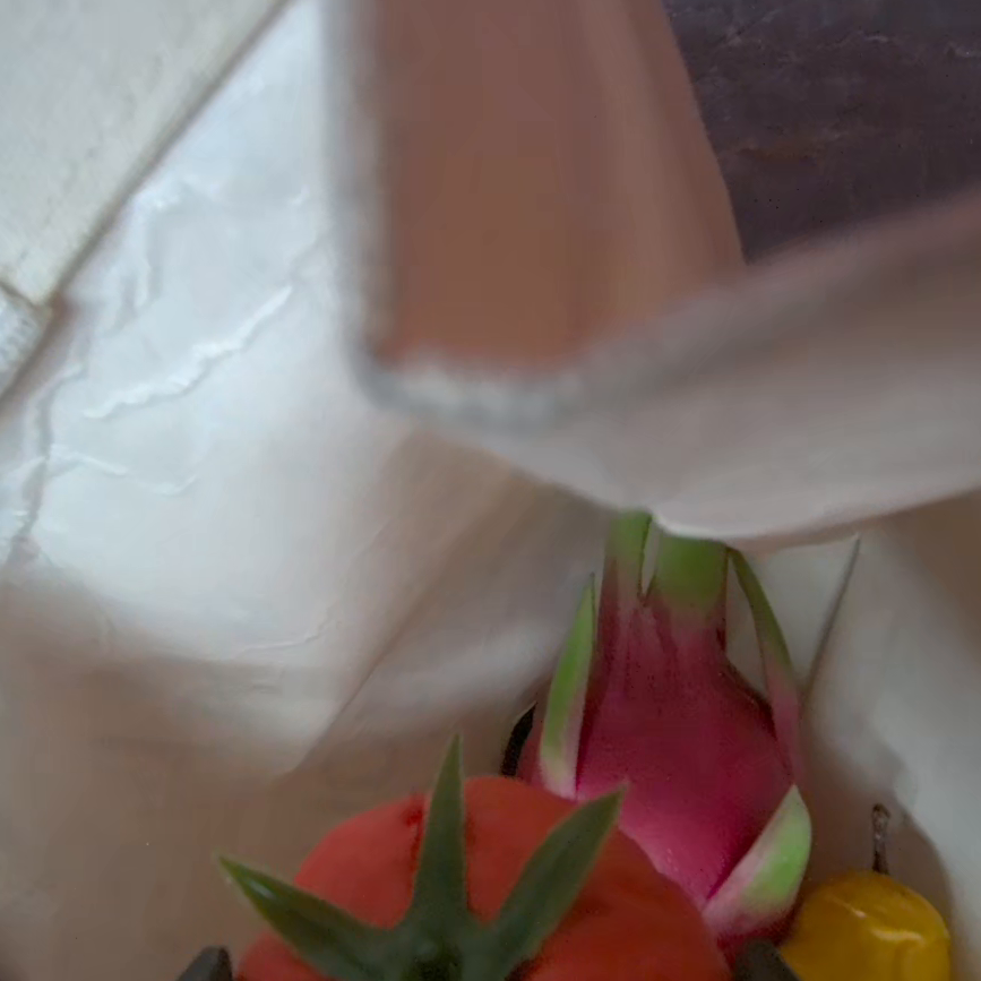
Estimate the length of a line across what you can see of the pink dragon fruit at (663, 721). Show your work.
True span ≈ 7.0 cm
Edges: (553, 677), (798, 776)
Apparent span = √((798 − 553)² + (776 − 677)²) = 264 px
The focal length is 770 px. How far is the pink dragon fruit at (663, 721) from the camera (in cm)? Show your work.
Depth = focal length × true span / apparent span = 770 × 7.0 / 264 = 20.4 cm
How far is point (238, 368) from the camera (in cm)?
10.4
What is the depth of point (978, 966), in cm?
18.9
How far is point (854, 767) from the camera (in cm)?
22.9
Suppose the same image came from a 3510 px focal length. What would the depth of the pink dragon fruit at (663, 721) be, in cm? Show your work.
Depth = focal length × true span / apparent span = 3510 × 7.0 / 264 = 93.1 cm
